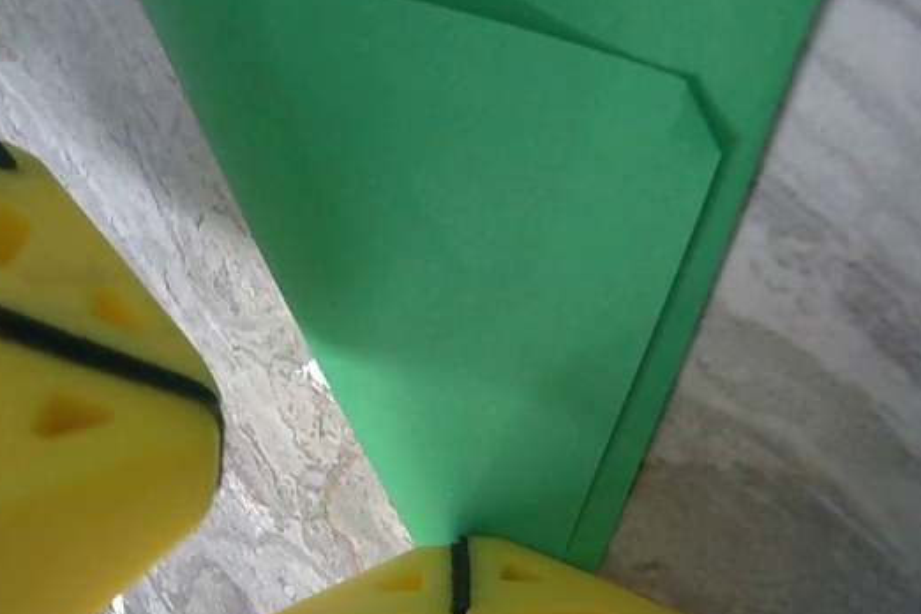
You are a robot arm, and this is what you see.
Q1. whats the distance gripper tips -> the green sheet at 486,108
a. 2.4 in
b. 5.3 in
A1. a

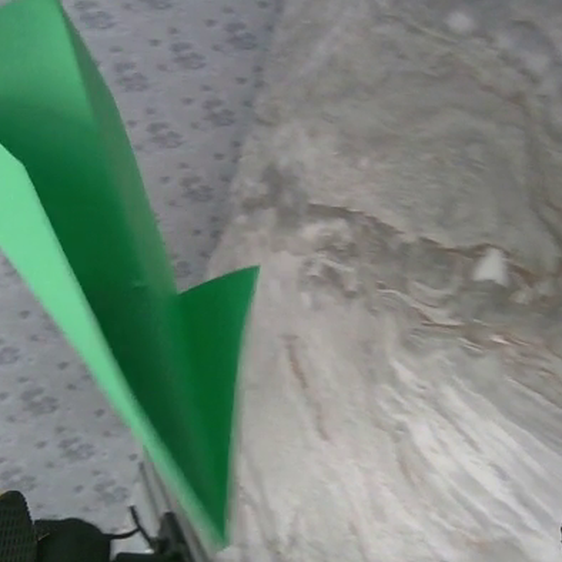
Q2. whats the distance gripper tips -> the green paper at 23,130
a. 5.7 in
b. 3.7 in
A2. a

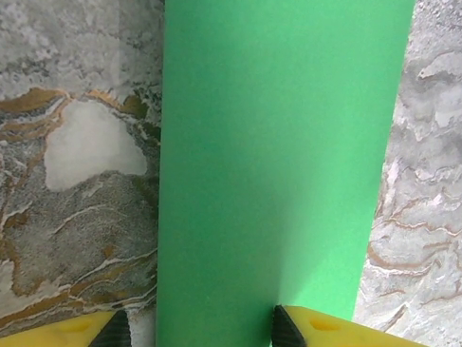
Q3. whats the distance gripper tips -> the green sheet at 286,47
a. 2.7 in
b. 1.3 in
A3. a

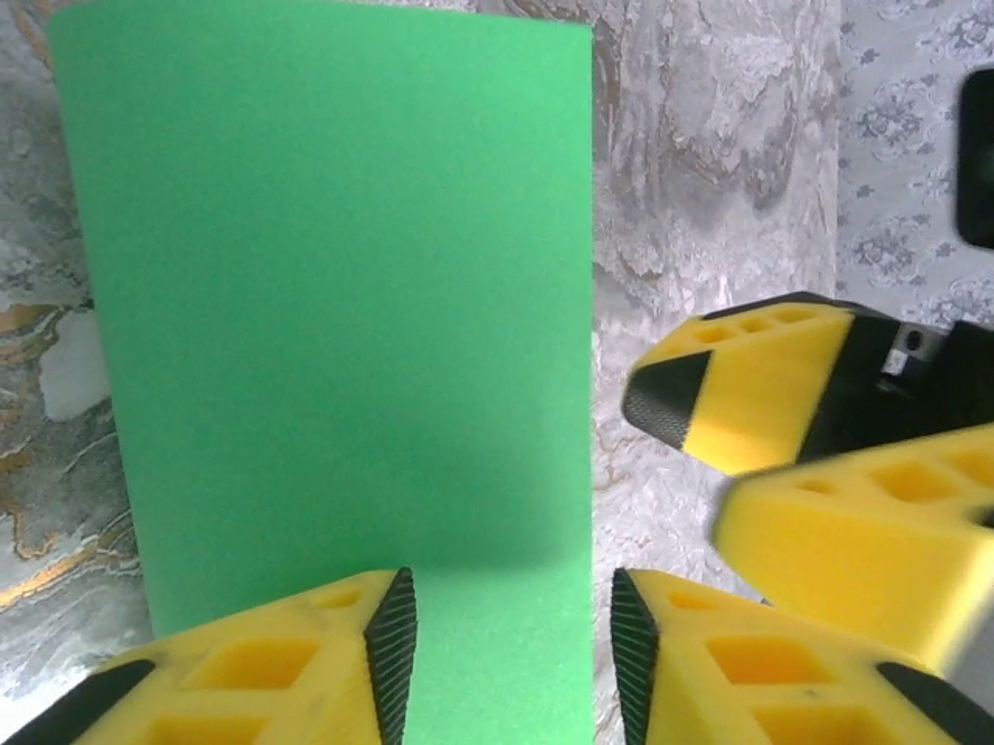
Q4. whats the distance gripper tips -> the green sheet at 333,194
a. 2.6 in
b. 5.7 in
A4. a

